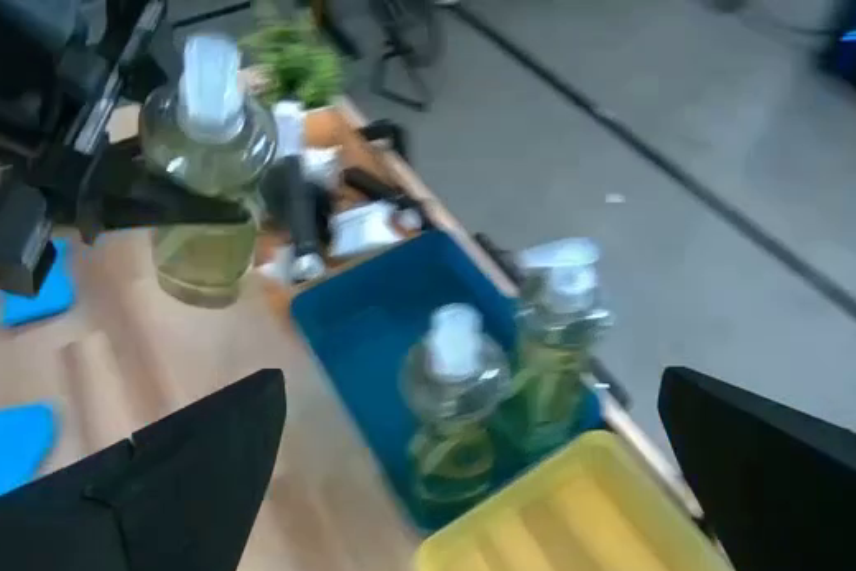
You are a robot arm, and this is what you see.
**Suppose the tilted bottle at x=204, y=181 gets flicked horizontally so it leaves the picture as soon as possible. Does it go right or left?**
left

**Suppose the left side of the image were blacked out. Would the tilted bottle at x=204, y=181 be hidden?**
yes

